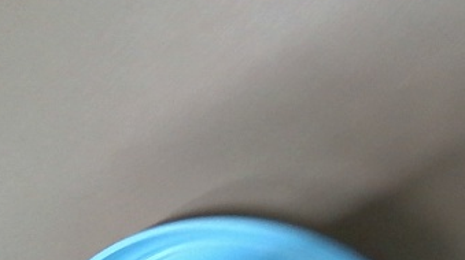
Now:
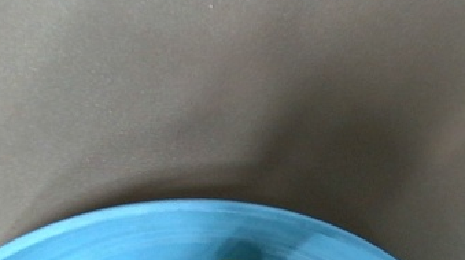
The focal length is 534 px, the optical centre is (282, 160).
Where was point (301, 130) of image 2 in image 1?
[388, 208]
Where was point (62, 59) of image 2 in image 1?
[255, 113]
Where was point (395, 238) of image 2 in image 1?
out of view
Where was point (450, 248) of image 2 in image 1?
out of view
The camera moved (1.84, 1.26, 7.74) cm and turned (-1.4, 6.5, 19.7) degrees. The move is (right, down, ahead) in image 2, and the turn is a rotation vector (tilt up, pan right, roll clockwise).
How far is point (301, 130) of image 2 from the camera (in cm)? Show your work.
Same point in image 1: (388, 208)
Lens distortion: small
Corrected for the turn = (388, 208) rotated by (1.4, -6.5, -19.7) degrees = (335, 167)
Parallax in y = 167 - 130 = 37 px
Pixels from centre = 167 - 160 = 7 px
Depth = (focal length × move down - pixels from centre × move ahead) / parallax = (534 × 1.26 - 7 × 7.74) / 37 = (672.84 - 54.18) / 37 = 618.66 / 37 = 16.7 cm
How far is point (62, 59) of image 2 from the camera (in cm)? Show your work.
Same point in image 1: (255, 113)
Lens distortion: small
Corrected for the turn = (255, 113) rotated by (1.4, -6.5, -19.7) degrees = (178, 122)
Parallax in x = 178 - 62 = 116 px
Pixels from centre = 178 - 282 = -104 px
Depth = (focal length × move right - pixels from centre × move ahead) / parallax = (534 × 1.84 - (-104) × 7.74) / 116 = (982.56 - (-804.96)) / 116 = 1787.52 / 116 = 15.4 cm
